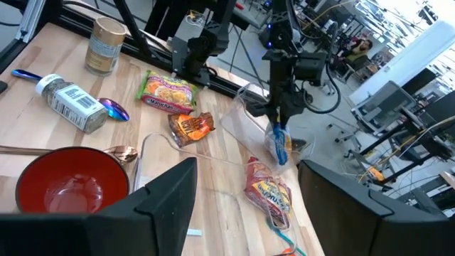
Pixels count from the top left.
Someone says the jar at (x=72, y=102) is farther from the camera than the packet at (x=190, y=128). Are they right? no
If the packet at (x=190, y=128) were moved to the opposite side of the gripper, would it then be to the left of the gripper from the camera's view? no
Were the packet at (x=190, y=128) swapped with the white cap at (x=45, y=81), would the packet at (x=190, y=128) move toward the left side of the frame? yes
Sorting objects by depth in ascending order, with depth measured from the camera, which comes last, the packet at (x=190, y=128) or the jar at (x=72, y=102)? the packet
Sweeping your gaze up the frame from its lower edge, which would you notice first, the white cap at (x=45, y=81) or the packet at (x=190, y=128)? the packet
